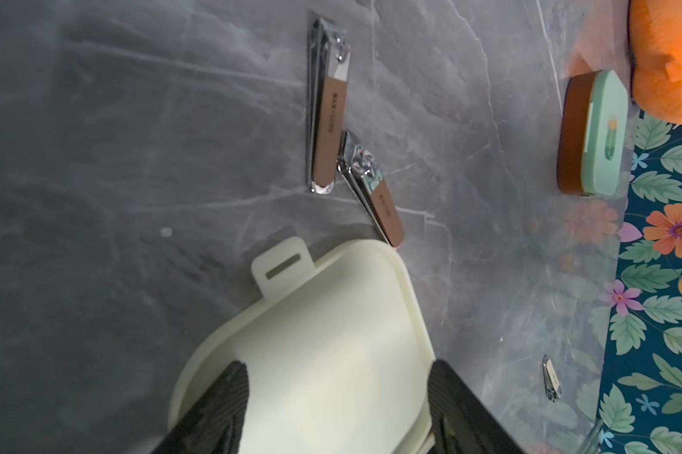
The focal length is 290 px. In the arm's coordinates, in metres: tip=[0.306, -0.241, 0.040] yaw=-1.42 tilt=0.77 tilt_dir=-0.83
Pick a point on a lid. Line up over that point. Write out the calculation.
Lid: at (324, 331)
Where the gripper would land: (303, 343)
Error right in the image ≈ 0.009 m
Error up in the image ≈ 0.002 m
Image right, in the arm's axes = (cos(yaw), sin(yaw)) = (cos(-1.42), sin(-1.42)) = (0.150, -0.989)
Image up, in the arm's axes = (-sin(yaw), cos(yaw)) = (0.989, 0.150)
Move = error right × image right + error up × image up = 0.009 × (0.150, -0.989) + 0.002 × (0.989, 0.150) = (0.003, -0.009) m
Target = tip + move = (0.306, -0.241) + (0.003, -0.009) = (0.309, -0.250) m
Distance to move = √(0.003² + (-0.009)²) = 0.009 m
Lined up before moving (within 0.02 m)? 0.009 < 0.02, so yes
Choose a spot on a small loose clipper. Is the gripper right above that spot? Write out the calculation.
Small loose clipper: at (552, 378)
Where the gripper would land: (303, 343)
Error right in the image ≈ 0.315 m
Error up in the image ≈ -0.139 m
Image right, in the arm's axes = (cos(yaw), sin(yaw)) = (cos(-1.42), sin(-1.42)) = (0.150, -0.989)
Image up, in the arm's axes = (-sin(yaw), cos(yaw)) = (0.989, 0.150)
Move = error right × image right + error up × image up = 0.315 × (0.150, -0.989) + (-0.139) × (0.989, 0.150) = (-0.090, -0.332) m
Target = tip + move = (0.306, -0.241) + (-0.090, -0.332) = (0.216, -0.573) m
Distance to move = √((-0.090)² + (-0.332)²) = 0.344 m
Lined up (within 0.02 m)? 0.344 ≥ 0.02, so no
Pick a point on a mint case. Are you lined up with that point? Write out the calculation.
Mint case: at (599, 133)
Where the gripper would land: (303, 343)
Error right in the image ≈ 0.293 m
Error up in the image ≈ 0.106 m
Image right, in the arm's axes = (cos(yaw), sin(yaw)) = (cos(-1.42), sin(-1.42)) = (0.150, -0.989)
Image up, in the arm's axes = (-sin(yaw), cos(yaw)) = (0.989, 0.150)
Move = error right × image right + error up × image up = 0.293 × (0.150, -0.989) + 0.106 × (0.989, 0.150) = (0.149, -0.274) m
Target = tip + move = (0.306, -0.241) + (0.149, -0.274) = (0.455, -0.515) m
Distance to move = √(0.149² + (-0.274)²) = 0.312 m
Lined up (within 0.02 m)? 0.312 ≥ 0.02, so no
